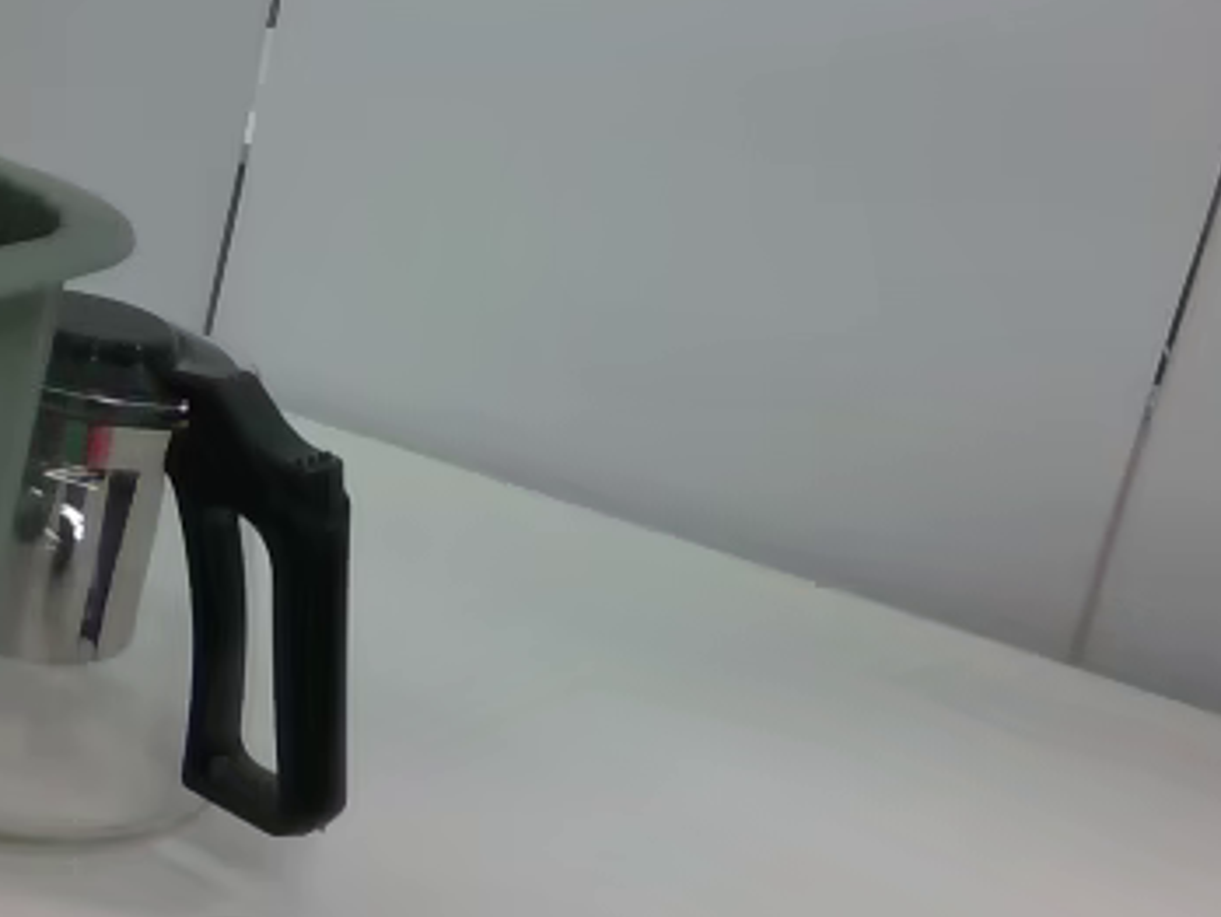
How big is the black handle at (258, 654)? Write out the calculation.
Physical size ≈ 10.5 cm
Edges: (258, 379), (258, 827)
Apparent size = 827 - 379 = 448 px
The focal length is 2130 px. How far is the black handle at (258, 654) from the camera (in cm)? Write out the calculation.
Distance from the camera = focal length · physical size / apparent size = 2130 · 10.5 / 448 = 49.9 cm
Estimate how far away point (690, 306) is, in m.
0.87
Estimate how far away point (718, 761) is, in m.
0.66
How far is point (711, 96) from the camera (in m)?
0.85
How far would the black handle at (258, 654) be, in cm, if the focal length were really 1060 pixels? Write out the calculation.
Distance from the camera = focal length · physical size / apparent size = 1060 · 10.5 / 448 = 24.8 cm
